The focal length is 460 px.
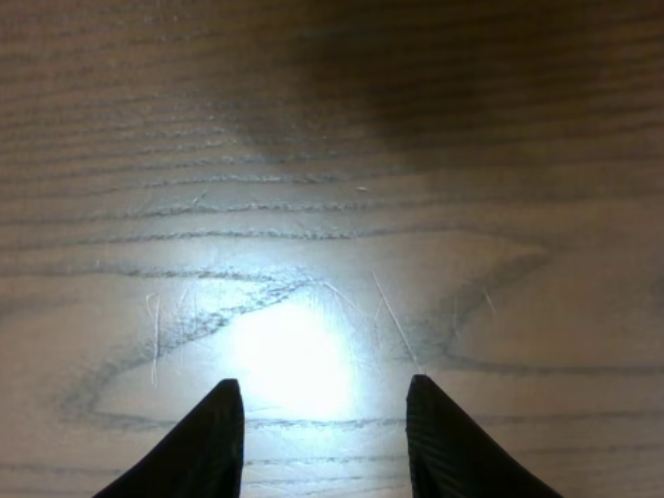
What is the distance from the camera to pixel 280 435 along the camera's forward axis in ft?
0.60

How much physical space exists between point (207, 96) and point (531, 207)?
0.11m

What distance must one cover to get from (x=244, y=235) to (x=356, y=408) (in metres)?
0.08

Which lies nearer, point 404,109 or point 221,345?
point 404,109

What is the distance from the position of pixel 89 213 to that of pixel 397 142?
104 mm

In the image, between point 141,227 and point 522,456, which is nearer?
point 141,227

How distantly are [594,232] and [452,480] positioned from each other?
12.6cm

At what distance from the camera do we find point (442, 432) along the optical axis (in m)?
0.07

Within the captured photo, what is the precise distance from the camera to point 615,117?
0.14 meters

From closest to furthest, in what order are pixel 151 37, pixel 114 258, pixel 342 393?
pixel 151 37
pixel 114 258
pixel 342 393

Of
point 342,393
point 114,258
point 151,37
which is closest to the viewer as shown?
point 151,37

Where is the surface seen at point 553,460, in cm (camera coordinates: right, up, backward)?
(9.1, -8.7, -18.9)

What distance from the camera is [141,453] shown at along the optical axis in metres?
0.18

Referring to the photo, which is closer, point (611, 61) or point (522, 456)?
point (611, 61)

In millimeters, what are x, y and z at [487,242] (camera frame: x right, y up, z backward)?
(53, 2, -157)

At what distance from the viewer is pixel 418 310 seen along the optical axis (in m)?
0.17

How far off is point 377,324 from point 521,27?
10.6 centimetres

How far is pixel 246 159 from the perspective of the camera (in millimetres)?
146

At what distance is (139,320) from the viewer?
0.16 meters

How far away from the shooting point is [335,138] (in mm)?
145

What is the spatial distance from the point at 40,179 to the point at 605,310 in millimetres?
201

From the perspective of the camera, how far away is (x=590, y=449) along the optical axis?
0.19 m

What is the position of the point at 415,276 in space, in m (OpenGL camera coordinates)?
(0.029, -0.010, -0.161)
